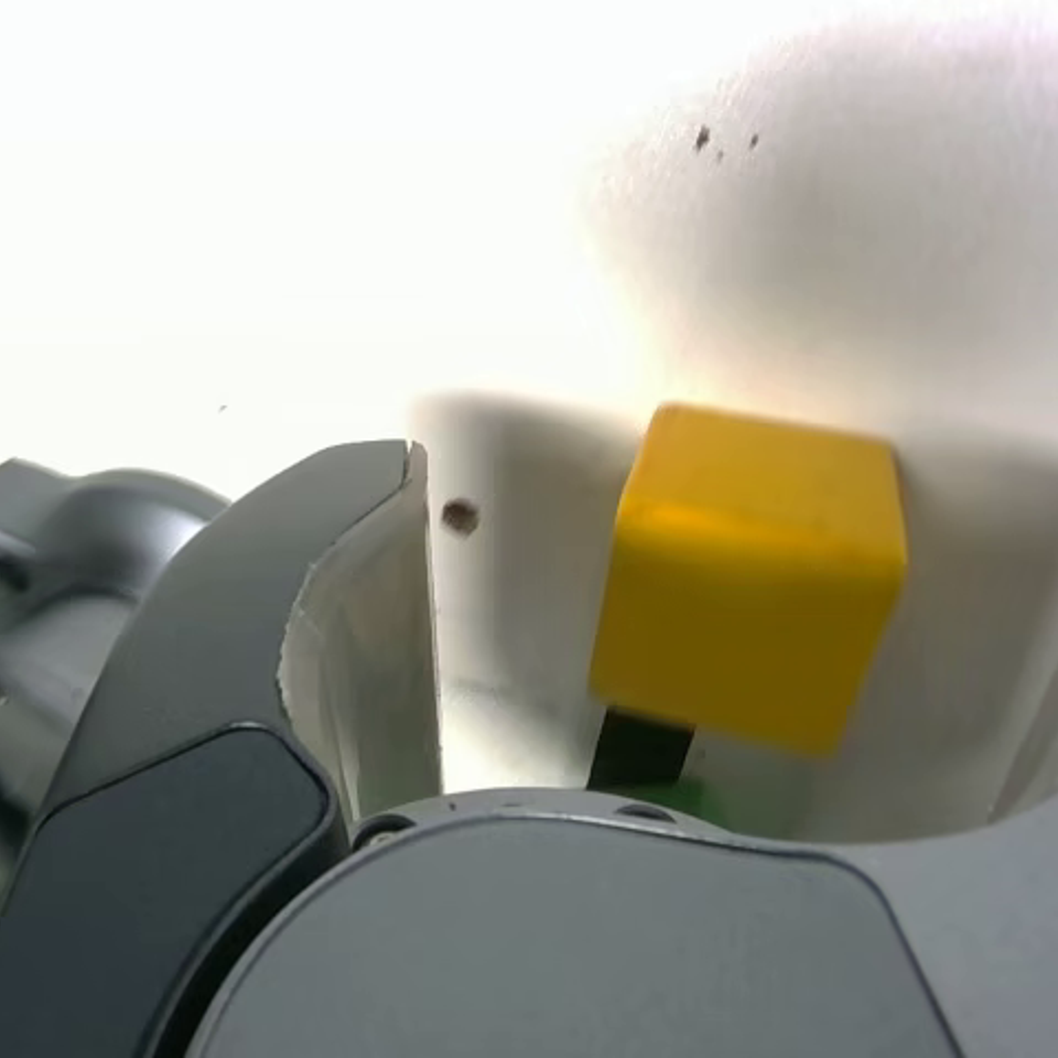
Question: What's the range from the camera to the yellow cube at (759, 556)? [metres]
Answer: 0.124

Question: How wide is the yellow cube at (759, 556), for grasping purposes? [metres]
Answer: 0.040

